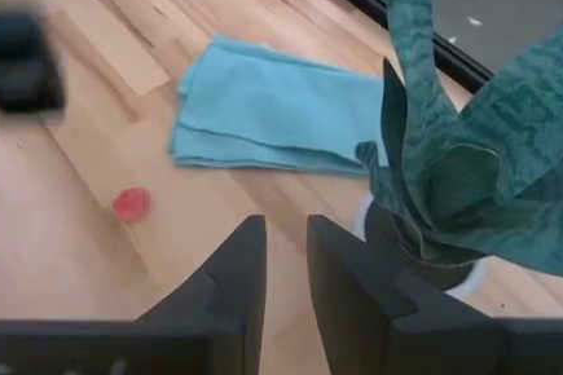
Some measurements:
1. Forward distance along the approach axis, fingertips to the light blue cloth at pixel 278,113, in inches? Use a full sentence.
Moving straight along its axis, the tool tip reaches the level of the light blue cloth at pixel 278,113 after 12.5 in.
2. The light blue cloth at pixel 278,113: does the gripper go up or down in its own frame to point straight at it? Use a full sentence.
To aim directly at the light blue cloth at pixel 278,113, the end effector must shift, in its own frame, down.
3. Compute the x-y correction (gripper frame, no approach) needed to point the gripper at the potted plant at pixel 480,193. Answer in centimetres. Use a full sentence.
The in-plane displacement from the gripper axis to the potted plant at pixel 480,193 amounts to 10.8 cm right and 3.9 cm down.
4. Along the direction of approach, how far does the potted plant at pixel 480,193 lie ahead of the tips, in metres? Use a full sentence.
The along-axis distance from the fingertips to the potted plant at pixel 480,193 works out to 0.100 m.
